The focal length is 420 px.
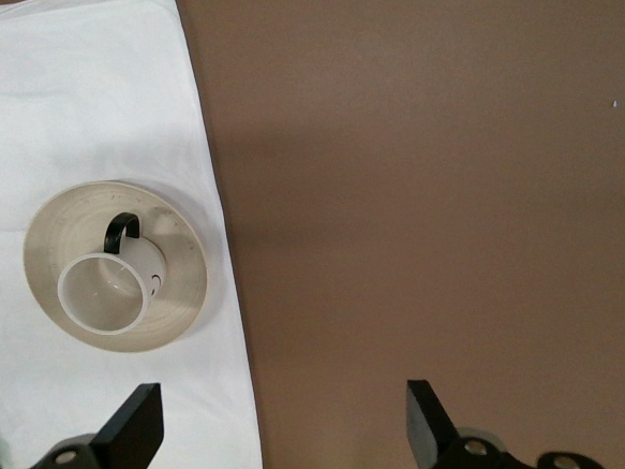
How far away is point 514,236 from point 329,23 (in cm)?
34.3

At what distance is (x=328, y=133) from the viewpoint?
0.491m

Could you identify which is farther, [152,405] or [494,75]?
[494,75]

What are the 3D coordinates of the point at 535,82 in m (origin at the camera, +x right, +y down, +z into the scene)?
(0.256, -0.175, 0.473)

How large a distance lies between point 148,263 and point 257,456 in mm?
351

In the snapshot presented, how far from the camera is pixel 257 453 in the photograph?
620 mm

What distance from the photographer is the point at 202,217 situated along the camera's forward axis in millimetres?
515

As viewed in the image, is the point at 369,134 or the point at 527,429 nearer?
the point at 369,134

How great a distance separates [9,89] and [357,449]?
26.08 inches

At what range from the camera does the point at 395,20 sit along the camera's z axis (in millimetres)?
455

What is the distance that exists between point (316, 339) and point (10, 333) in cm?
42.0

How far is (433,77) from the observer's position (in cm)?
47.2

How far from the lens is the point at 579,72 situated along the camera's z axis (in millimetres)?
470

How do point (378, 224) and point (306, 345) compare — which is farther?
point (306, 345)

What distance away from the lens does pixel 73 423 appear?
601 millimetres

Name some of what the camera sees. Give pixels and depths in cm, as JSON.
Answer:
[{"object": "white mug", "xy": [100, 293], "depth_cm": 52.2}, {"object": "gray plate", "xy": [181, 280], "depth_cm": 53.5}]

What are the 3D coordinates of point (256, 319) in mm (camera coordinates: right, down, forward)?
(-76, 115, 563)

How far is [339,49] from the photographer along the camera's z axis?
0.464 metres
